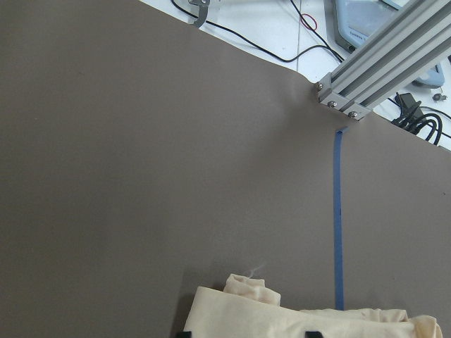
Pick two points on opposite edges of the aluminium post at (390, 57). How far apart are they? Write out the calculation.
True size: about 6.6 cm
Endpoints: (372, 35), (410, 82)
Size in pixels = sqrt((410 - 372)^2 + (82 - 35)^2) = 60 px
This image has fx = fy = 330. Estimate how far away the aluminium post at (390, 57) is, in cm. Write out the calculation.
Depth = focal length * true size / size in pixels = 330 * 6.6 / 60 = 36.3 cm
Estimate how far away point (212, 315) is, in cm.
24.6
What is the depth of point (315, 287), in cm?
29.8
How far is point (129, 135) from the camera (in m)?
0.279
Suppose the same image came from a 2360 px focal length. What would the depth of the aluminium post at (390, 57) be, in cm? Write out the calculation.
Depth = focal length * true size / size in pixels = 2360 * 6.6 / 60 = 259.6 cm
